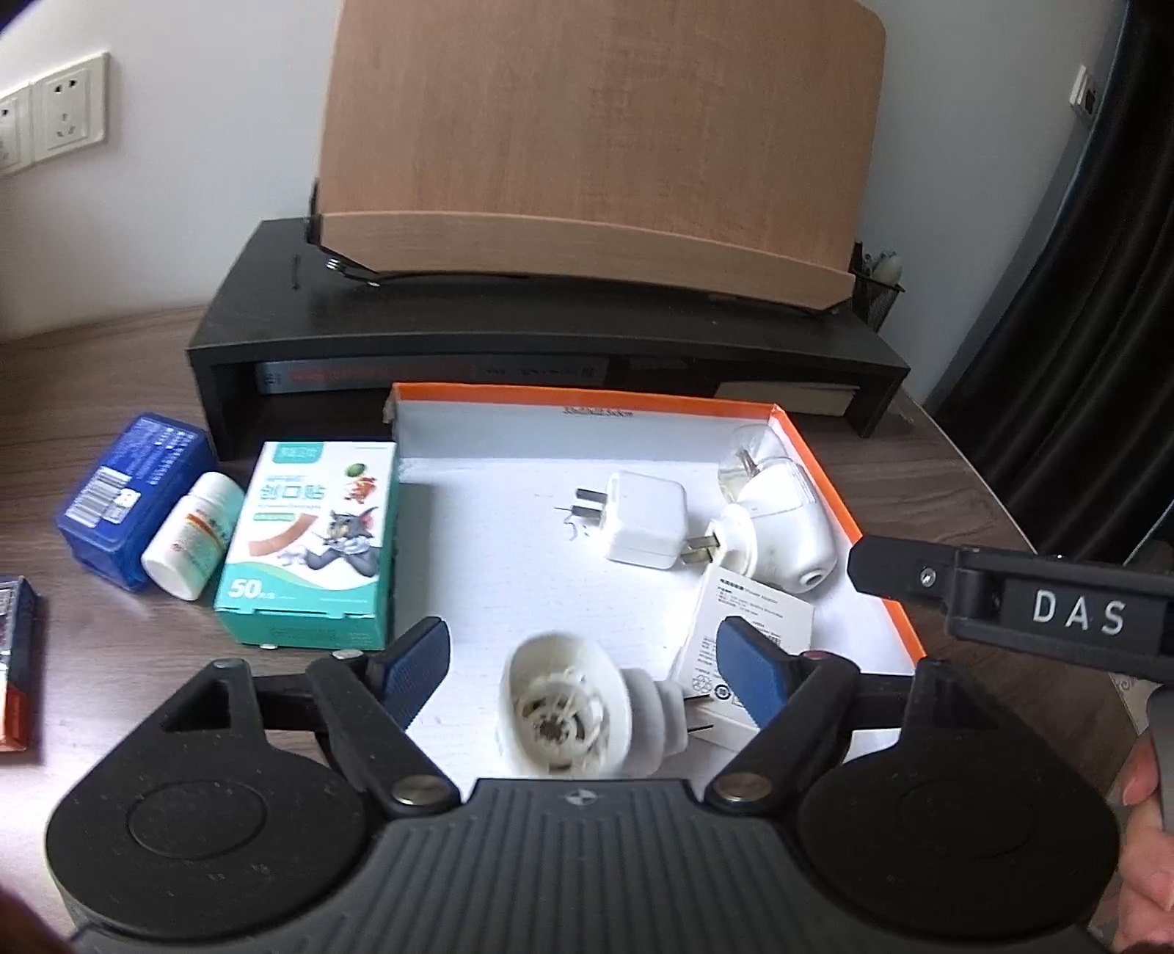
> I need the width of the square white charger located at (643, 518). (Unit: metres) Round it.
Just about 0.06 metres.
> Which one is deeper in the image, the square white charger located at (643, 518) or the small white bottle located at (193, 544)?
Probably the square white charger.
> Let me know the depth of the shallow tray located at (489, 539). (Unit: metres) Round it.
0.27 metres.
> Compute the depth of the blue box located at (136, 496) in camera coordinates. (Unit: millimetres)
Roughly 197 millimetres from the viewpoint.
